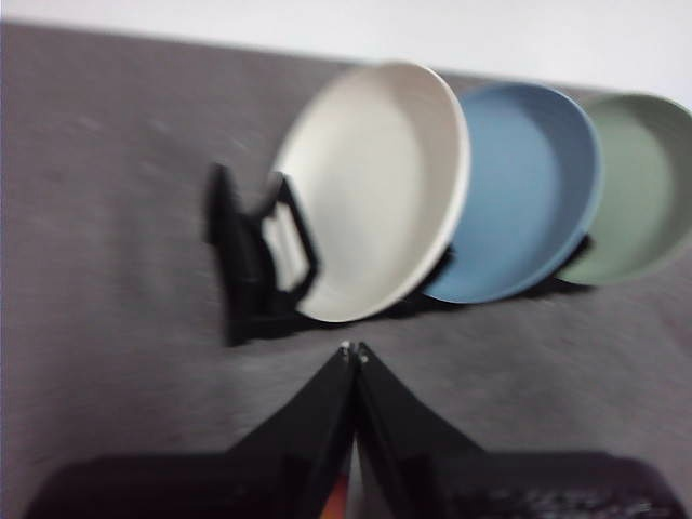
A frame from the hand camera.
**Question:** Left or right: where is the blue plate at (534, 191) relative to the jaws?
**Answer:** right

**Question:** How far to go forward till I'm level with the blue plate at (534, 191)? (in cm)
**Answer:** ~30.4 centimetres

